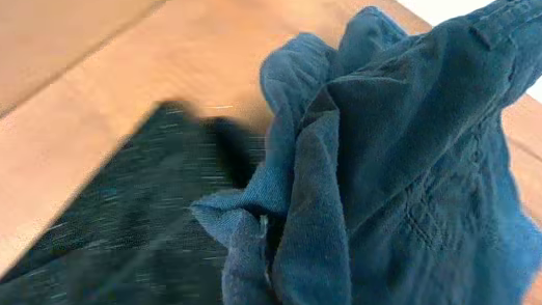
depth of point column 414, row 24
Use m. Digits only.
0.411
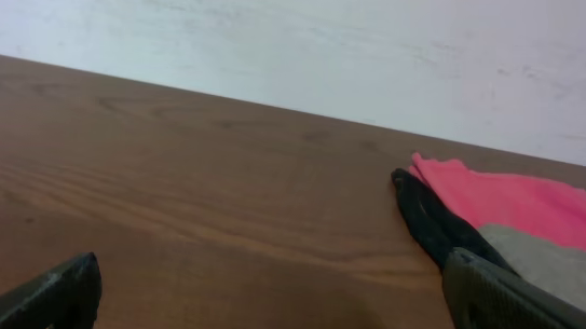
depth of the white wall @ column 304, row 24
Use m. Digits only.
0.537
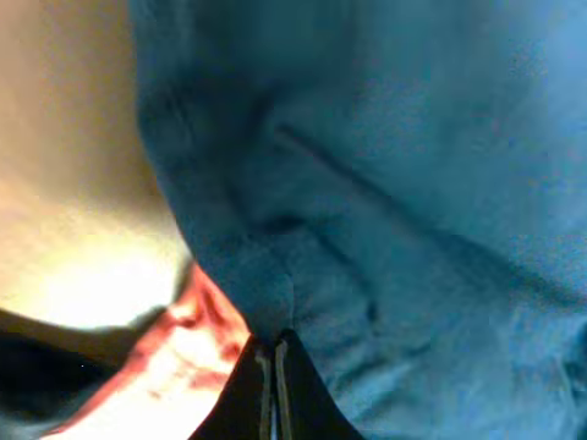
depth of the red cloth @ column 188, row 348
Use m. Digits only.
0.164
